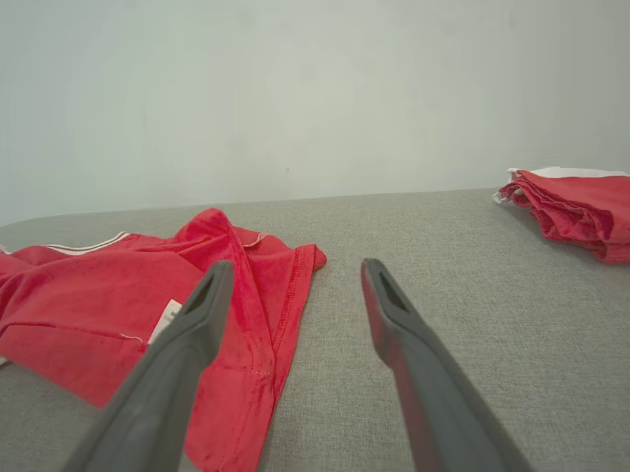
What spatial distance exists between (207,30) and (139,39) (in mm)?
129

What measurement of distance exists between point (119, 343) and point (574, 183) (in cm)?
43.9

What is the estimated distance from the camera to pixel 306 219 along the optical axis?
1.297ft

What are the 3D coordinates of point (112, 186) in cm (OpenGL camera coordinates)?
(-45.1, 11.1, -70.6)

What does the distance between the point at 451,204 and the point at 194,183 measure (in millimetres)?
511

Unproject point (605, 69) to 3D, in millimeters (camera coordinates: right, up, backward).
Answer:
(462, 266, -515)

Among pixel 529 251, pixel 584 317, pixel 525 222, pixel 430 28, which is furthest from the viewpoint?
pixel 430 28

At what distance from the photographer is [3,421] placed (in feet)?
0.64

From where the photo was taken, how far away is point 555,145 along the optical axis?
57.0 cm

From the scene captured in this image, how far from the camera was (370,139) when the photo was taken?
0.60 meters

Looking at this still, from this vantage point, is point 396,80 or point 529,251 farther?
point 396,80

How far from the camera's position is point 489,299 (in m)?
0.24

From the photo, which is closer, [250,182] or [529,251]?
[529,251]

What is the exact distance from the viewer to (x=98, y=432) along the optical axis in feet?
0.17

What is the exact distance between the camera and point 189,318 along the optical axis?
81 mm

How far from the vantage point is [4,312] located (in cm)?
19.7

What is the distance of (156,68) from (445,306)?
634mm
